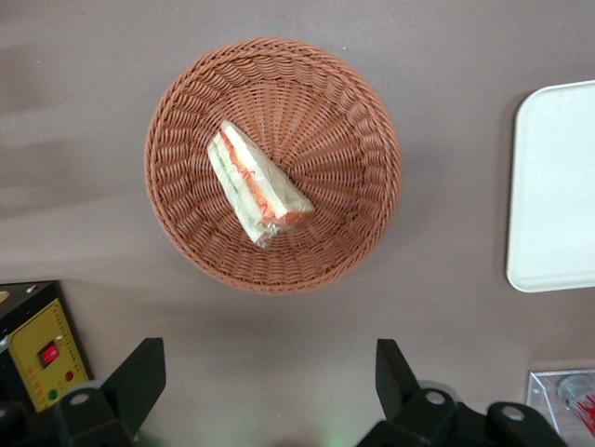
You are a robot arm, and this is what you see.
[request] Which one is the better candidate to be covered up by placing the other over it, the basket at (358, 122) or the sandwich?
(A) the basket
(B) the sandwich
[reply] (B) the sandwich
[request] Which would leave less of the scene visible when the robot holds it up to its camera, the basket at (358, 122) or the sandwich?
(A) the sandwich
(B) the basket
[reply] (B) the basket
